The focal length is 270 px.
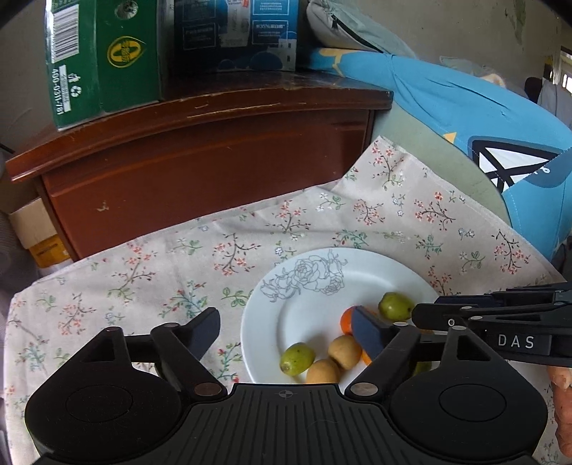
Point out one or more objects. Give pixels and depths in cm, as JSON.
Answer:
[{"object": "floral cloth", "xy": [142, 279], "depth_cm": 26.5}, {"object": "dark wooden cabinet", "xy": [200, 178], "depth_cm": 29.2}, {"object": "blue box", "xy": [235, 32], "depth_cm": 36.1}, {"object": "green milk carton box", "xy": [104, 60], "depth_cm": 14.8}, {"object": "white plate", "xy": [315, 307], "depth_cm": 25.2}, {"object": "blue cushion", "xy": [482, 118], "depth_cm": 21.8}]

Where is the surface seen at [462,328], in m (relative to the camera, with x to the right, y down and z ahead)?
(0.073, 0.034, 0.090)

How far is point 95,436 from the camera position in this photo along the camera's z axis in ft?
0.11

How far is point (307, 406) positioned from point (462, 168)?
329 millimetres

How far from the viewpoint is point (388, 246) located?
0.32 metres

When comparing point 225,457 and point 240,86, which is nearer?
point 225,457

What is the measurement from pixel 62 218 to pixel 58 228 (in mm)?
20

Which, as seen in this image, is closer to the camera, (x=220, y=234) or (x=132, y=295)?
(x=132, y=295)

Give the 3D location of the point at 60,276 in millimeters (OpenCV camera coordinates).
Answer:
(-288, 37, 246)

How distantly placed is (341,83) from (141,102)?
0.26 meters

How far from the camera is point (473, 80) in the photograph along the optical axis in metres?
0.21

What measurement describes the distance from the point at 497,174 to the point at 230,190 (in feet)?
1.06

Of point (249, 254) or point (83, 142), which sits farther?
point (249, 254)

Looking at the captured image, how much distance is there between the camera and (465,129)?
24.4 cm

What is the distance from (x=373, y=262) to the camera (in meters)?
0.29

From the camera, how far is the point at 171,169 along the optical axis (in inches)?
10.38

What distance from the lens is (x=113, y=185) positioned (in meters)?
0.24

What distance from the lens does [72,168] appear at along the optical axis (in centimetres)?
19.8
